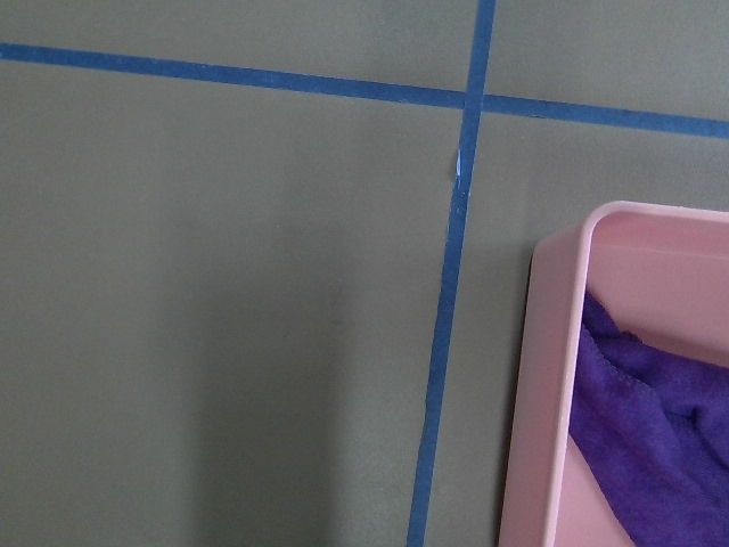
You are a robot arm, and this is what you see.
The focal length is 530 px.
What's the depth of the purple cloth located at (x=649, y=423) in this frame?
A) 42.8 centimetres
B) 27.1 centimetres
C) 17.1 centimetres
D) 10.8 centimetres
B) 27.1 centimetres
In the actual world, the spot at (x=24, y=442) is how far from the purple cloth located at (x=649, y=423)?
A) 36.4 centimetres
B) 17.1 centimetres
C) 8.0 centimetres
A) 36.4 centimetres
The spot at (x=60, y=302) — depth?
A) 7.1 centimetres
B) 32.3 centimetres
C) 19.5 centimetres
D) 11.8 centimetres
B) 32.3 centimetres
Tell me how far into the scene the spot at (x=114, y=264) sits, measured from the camera.
A) 9.9 centimetres
B) 17.9 centimetres
C) 5.5 centimetres
D) 32.1 centimetres
D) 32.1 centimetres
